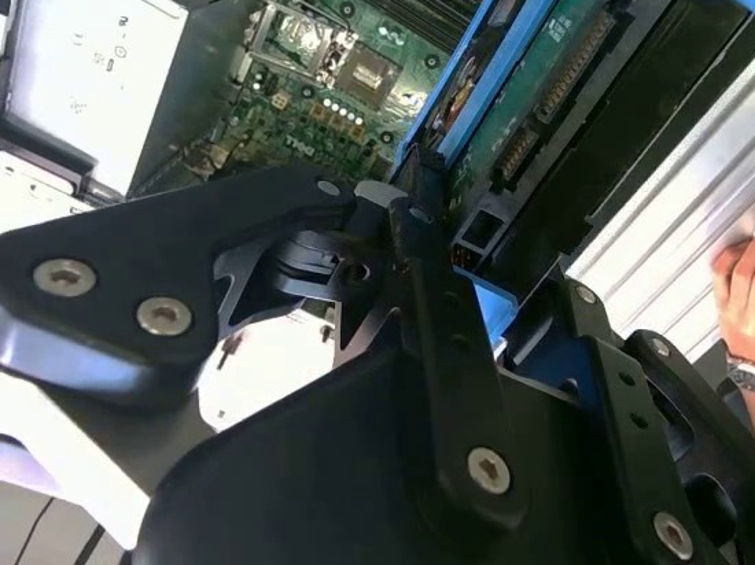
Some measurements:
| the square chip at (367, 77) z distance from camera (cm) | 43.7 |
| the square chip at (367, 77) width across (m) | 0.041 |
